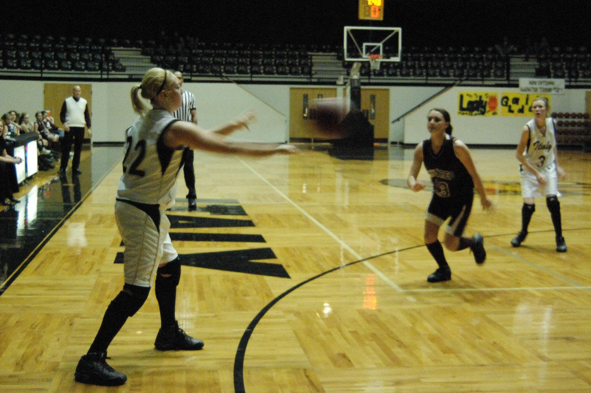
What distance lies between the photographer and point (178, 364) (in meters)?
3.82

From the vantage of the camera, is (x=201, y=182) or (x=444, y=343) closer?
(x=444, y=343)

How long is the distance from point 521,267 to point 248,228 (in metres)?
3.38

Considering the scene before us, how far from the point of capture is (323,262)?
21.4 ft

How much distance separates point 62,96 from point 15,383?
2311 centimetres

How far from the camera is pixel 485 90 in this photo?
1065 inches

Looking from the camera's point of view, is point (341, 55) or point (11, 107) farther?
point (341, 55)

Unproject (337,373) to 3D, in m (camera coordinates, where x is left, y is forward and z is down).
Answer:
(-0.23, 3.70, 0.98)

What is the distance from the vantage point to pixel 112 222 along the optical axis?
8.54 m

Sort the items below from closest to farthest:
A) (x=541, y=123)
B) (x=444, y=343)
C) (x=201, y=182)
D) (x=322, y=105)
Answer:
(x=444, y=343) → (x=322, y=105) → (x=541, y=123) → (x=201, y=182)

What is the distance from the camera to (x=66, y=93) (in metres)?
24.9

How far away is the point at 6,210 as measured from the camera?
9.16 m

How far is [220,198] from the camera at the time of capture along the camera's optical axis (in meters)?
11.2

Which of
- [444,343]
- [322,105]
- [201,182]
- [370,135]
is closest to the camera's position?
[444,343]

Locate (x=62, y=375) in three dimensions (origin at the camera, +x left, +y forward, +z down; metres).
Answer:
(1.25, 3.60, 0.97)

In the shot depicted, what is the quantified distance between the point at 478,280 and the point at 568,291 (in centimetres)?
76

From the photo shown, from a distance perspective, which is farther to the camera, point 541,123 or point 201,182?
point 201,182

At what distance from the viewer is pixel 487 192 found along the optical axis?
1211cm

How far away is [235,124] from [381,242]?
441 centimetres

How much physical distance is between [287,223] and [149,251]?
5.22m

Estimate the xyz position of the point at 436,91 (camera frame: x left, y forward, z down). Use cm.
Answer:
(-591, 2803, -440)

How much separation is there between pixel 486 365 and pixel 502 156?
1930 centimetres

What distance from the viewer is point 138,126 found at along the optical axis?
138 inches
